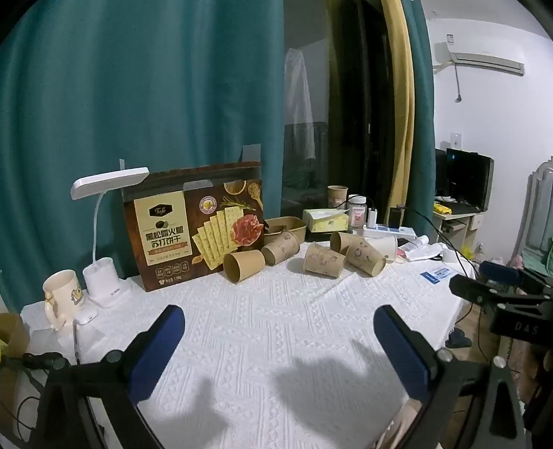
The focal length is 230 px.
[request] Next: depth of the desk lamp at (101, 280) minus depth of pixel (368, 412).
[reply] That's about 19.4 cm.
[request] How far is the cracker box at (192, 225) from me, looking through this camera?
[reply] Close to 48.1 cm.
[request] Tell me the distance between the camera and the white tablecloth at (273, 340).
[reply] Looks like 33.8 cm.
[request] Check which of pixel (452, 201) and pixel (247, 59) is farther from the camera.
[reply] Pixel (452, 201) lies farther out.
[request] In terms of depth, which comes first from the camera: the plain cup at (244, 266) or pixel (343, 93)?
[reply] The plain cup at (244, 266) is closest.
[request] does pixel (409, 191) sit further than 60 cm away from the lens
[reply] yes
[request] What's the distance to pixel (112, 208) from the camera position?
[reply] Roughly 46.4 cm from the viewpoint.
